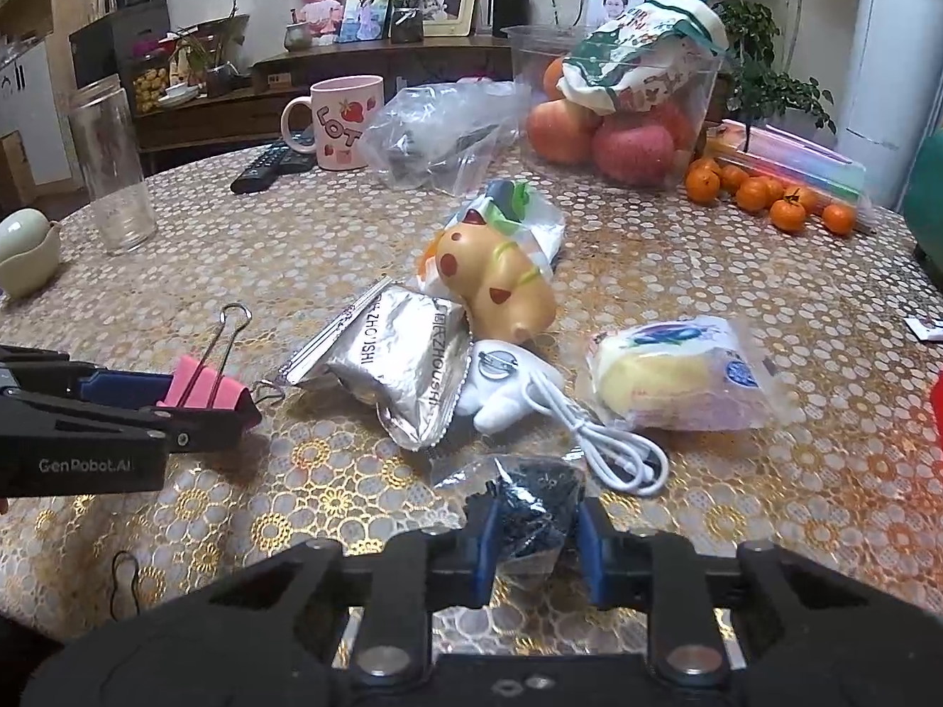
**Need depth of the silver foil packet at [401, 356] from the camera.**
Around 24 cm

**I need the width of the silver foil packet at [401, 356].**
Around 6 cm

